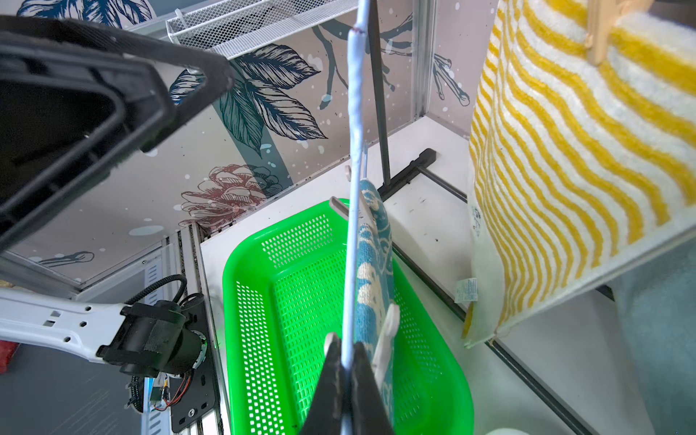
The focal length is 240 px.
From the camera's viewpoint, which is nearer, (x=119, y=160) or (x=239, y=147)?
(x=119, y=160)

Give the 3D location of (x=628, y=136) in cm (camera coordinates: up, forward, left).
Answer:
(3.6, 12.1, -14.0)

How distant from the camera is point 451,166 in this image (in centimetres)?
59.5

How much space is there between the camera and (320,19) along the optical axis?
0.42m

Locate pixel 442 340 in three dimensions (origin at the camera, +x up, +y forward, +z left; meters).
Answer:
(-0.143, 0.297, -0.117)

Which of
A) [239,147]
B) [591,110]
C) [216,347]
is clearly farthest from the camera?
[239,147]

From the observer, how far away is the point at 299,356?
1.324ft

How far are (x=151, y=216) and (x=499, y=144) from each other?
70.6 centimetres

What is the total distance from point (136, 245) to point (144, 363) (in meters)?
0.39

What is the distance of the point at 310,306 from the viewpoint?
0.45 metres

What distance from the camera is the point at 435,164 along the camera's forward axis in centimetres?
60.8

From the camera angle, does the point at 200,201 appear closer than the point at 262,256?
No

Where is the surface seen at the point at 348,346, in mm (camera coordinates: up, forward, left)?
(-42, 84, -1)

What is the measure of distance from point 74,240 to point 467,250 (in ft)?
2.70

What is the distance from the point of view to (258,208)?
0.71 meters

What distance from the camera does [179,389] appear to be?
1.303ft

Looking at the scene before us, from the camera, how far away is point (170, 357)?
1.202 feet

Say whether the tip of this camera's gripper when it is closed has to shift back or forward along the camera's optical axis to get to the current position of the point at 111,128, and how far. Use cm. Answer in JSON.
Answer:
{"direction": "back", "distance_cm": 1.7}

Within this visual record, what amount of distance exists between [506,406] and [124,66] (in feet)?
1.54

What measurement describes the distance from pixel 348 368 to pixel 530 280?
237 millimetres

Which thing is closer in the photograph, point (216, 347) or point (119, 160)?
point (119, 160)

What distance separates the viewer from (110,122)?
0.08 meters

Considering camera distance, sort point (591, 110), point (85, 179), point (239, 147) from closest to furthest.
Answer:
point (85, 179) → point (591, 110) → point (239, 147)

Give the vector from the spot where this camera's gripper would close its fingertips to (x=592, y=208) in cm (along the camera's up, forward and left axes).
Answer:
(5.4, 6.0, -15.7)

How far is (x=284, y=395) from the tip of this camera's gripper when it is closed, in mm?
357

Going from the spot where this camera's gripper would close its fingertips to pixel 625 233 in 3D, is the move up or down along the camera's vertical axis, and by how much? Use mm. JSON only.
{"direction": "up", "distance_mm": 41}

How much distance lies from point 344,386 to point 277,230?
1.308 ft
